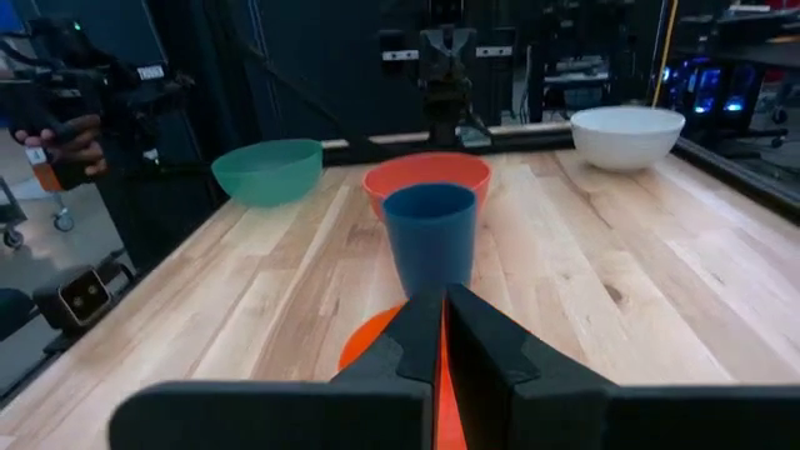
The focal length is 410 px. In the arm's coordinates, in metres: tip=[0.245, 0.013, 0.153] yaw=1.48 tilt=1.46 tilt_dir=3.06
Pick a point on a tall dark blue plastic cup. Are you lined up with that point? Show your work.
Tall dark blue plastic cup: at (420, 235)
Going straight down, the gripper lands: below the image
Error right in the image ~ -0.005 m
Error up in the image ~ 0.182 m
Image right, in the arm's axes = (cos(yaw), sin(yaw)) = (cos(1.48), sin(1.48)) = (0.091, 0.996)
Image up, in the arm's axes = (-sin(yaw), cos(yaw)) = (-0.996, 0.091)
Move = error right * image right + error up * image up = -0.005 * (0.091, 0.996) + 0.182 * (-0.996, 0.091) = (-0.182, 0.012) m
Goal = tip + move = (0.245, 0.013) + (-0.182, 0.012) = (0.063, 0.025) m
Length of the move = sqrt((-0.182)**2 + 0.012**2) = 0.182 m
Lined up (within 0.02 m)? 0.182 >= 0.02, so no
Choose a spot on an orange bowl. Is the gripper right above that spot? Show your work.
Orange bowl: at (454, 168)
Going straight down, the gripper lands: below the image
Error right in the image ~ 0.047 m
Error up in the image ~ 0.419 m
Image right, in the arm's axes = (cos(yaw), sin(yaw)) = (cos(1.48), sin(1.48)) = (0.091, 0.996)
Image up, in the arm's axes = (-sin(yaw), cos(yaw)) = (-0.996, 0.091)
Move = error right * image right + error up * image up = 0.047 * (0.091, 0.996) + 0.419 * (-0.996, 0.091) = (-0.413, 0.085) m
Goal = tip + move = (0.245, 0.013) + (-0.413, 0.085) = (-0.168, 0.098) m
Length of the move = sqrt((-0.413)**2 + 0.085**2) = 0.422 m
Lined up (within 0.02 m)? 0.422 >= 0.02, so no
